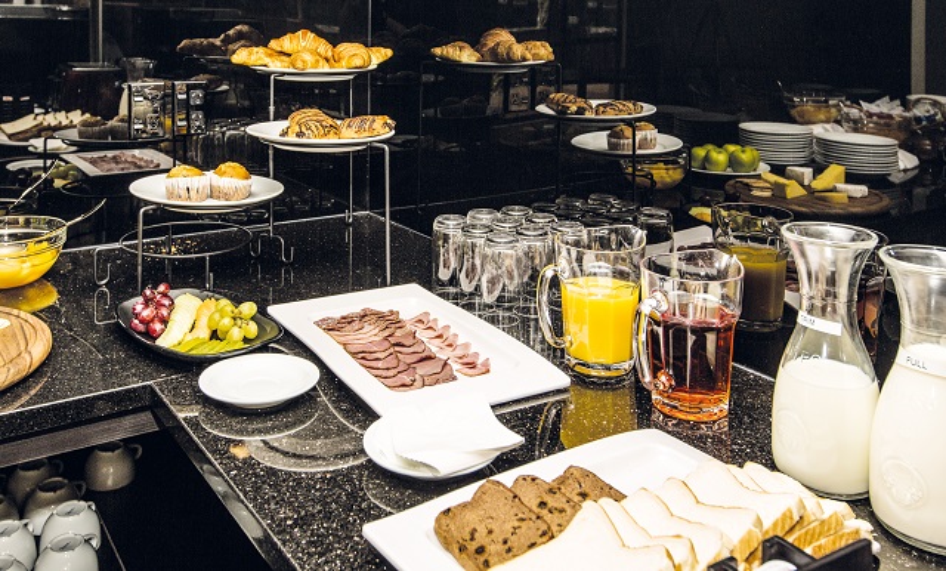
From the image, estimate how long the glass carafe of milk seen at (825, 367) really is. Measure in meters. Format: JSON -> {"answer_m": 0.28}
length the dark plate seen at (252, 345) please
Measure in meters. Format: JSON -> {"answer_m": 0.22}
I'm about to grab the glass carafe of milk seen at (825, 367). How wide is it, in meters? Format: JSON -> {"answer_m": 0.09}
How far does the camera sit from the dark plate seen at (252, 345), in meters? Format: JSON -> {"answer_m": 1.83}
What is the maximum extent of the fruit platter seen at (195, 323), in meters? Format: JSON -> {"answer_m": 0.22}
What depth would a depth sensor at the camera report for the fruit platter seen at (195, 323), in meters? Format: JSON -> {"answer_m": 1.89}
